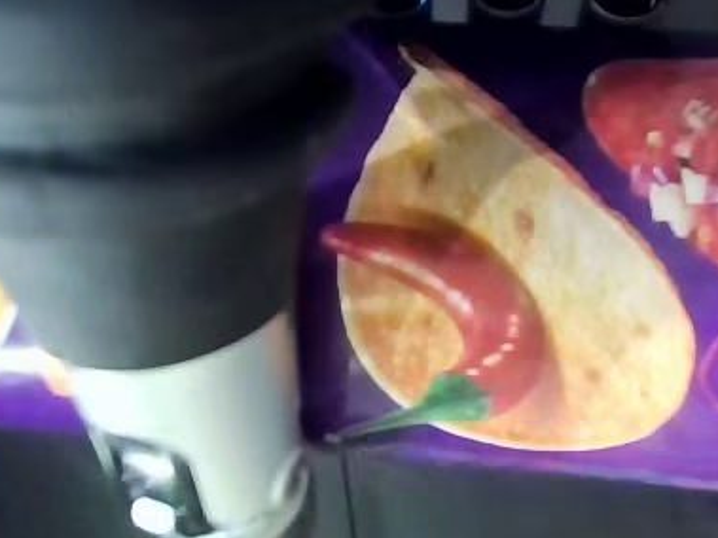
How far off is pixel (412,88) from whoever took this picture? A rough figure will do. Spell it out.
eight centimetres
How far away from the viewer does pixel (353,127) sit? A rough figure will do. Spell it out.
eight centimetres
I'm wondering how far pixel (660,72) is from pixel (353,127). A rough figure will do. Spell it out.
four centimetres
Any idea how far pixel (563,340) is from pixel (391,160)? A rough figure will do. Spell it out.
three centimetres
Tell me the distance from the viewpoint to pixel (391,160). A rough figure will do. Spell it out.
eight centimetres
